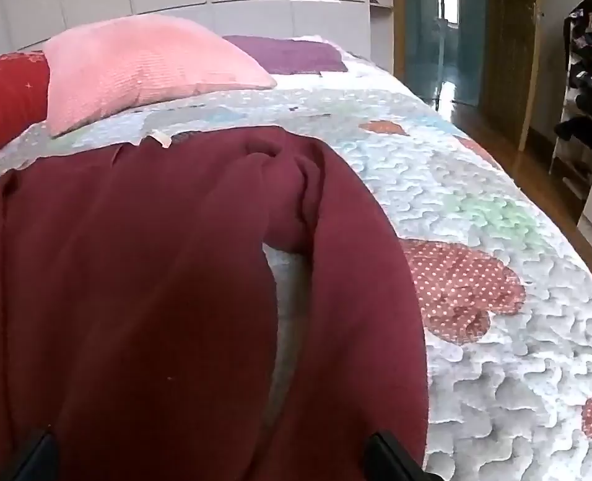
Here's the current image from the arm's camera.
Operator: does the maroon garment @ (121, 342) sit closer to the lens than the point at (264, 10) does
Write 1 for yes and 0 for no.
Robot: 1
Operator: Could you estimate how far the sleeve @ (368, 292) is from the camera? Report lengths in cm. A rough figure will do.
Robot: ~17 cm
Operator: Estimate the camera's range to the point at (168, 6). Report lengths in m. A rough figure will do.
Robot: ~1.74 m
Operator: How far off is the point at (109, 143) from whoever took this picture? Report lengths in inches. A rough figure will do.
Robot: ~18 in
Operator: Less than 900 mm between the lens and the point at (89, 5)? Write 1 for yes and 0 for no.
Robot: 0
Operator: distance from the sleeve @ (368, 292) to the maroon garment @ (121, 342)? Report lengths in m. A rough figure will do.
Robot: ~0.11 m
